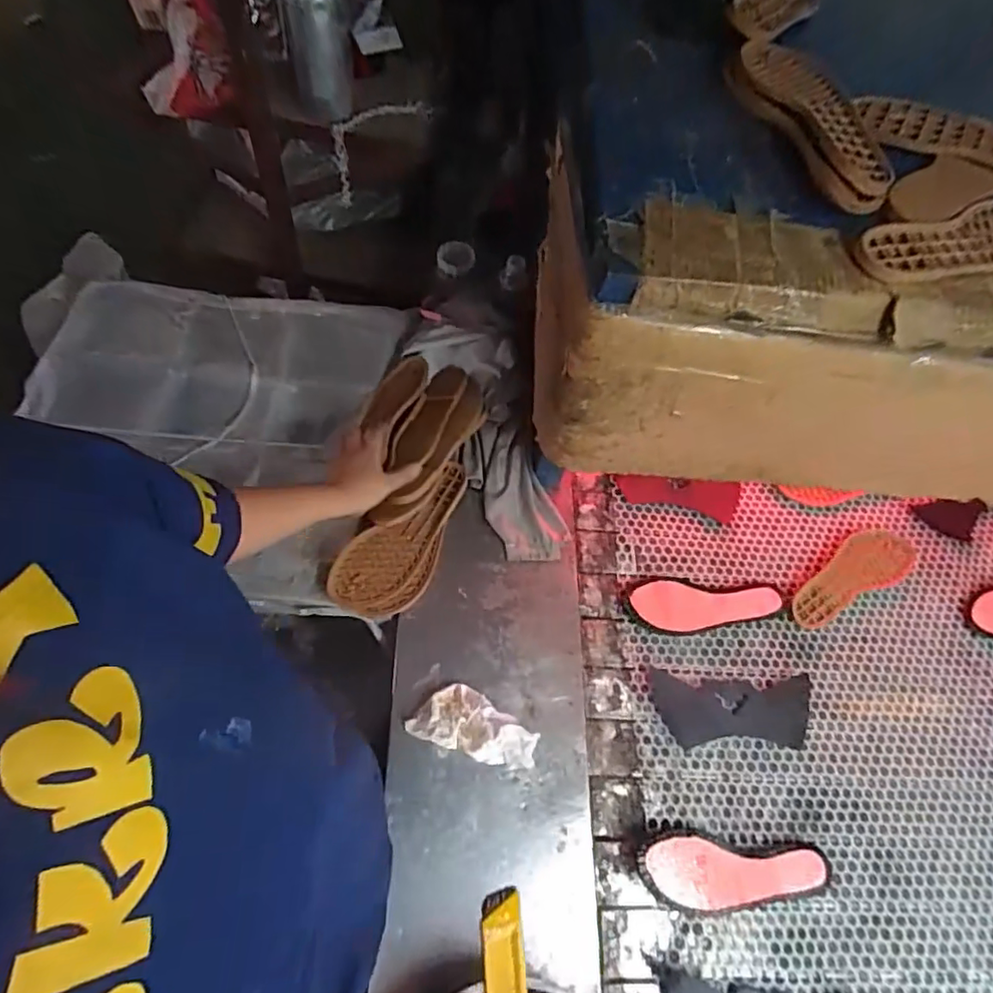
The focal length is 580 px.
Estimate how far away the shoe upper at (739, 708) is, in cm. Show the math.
Edge pixels: (654, 707), (810, 714)
Real span ≈ 20.4 cm
Apparent span = √((810 − 654)² + (714 − 707)²) = 156 px
Depth = focal length × real span / apparent span = 580 × 20.4 / 156 = 75.8 cm
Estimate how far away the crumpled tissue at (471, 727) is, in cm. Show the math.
Edge pixels: (414, 713), (534, 763)
Real span ≈ 15.1 cm
Apparent span = √((534 − 414)² + (763 − 713)²) = 130 px
Depth = focal length × real span / apparent span = 580 × 15.1 / 130 = 67.4 cm
